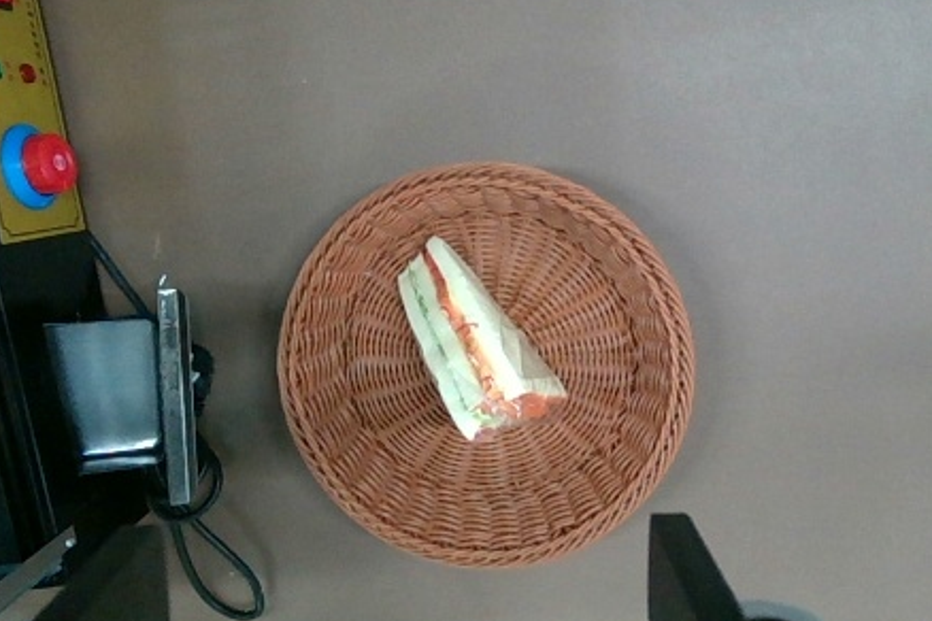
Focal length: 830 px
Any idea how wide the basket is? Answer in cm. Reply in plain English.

Roughly 29.1 cm.

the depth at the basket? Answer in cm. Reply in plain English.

Its depth is about 61.7 cm.

